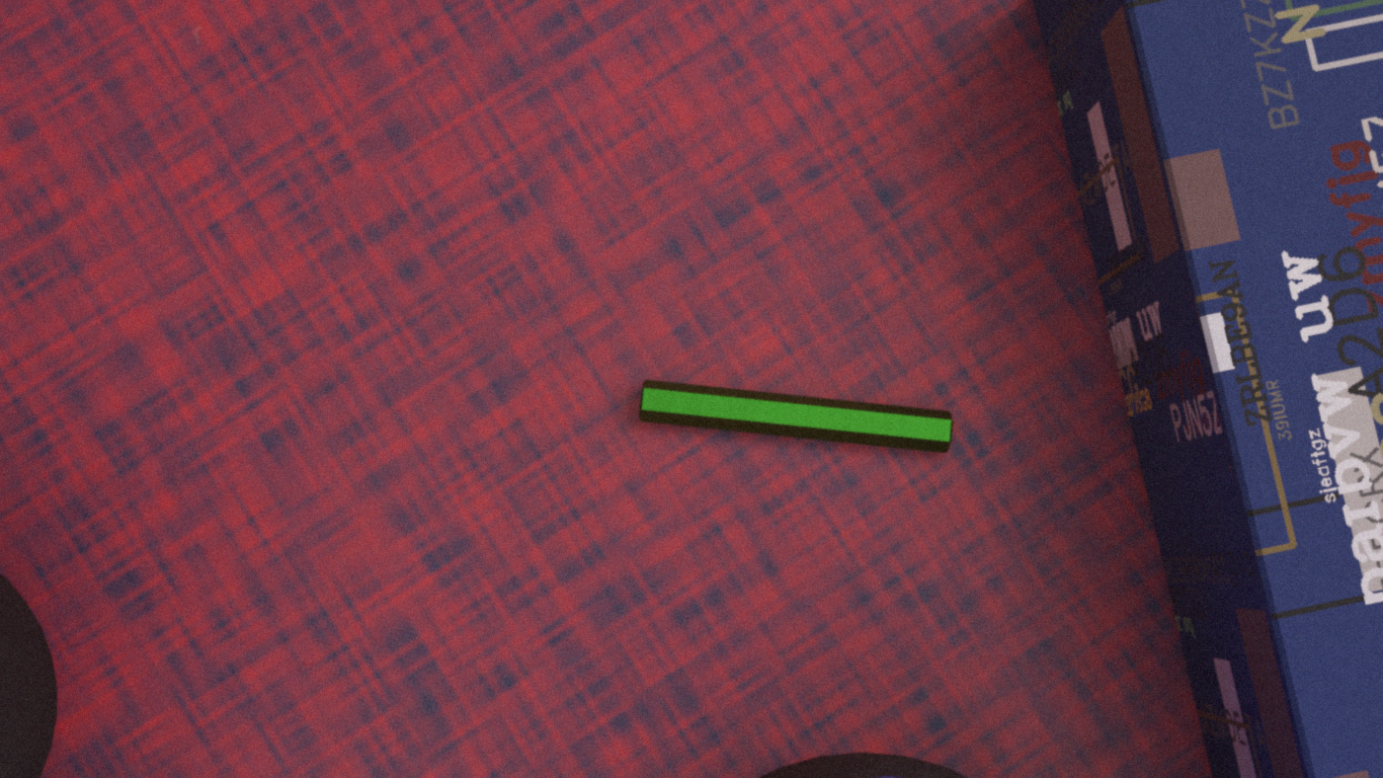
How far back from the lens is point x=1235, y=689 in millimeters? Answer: 306 mm
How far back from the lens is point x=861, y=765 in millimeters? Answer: 313 mm
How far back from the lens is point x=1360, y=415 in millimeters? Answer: 282 mm
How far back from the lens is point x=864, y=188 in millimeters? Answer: 345 mm
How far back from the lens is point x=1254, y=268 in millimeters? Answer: 284 mm
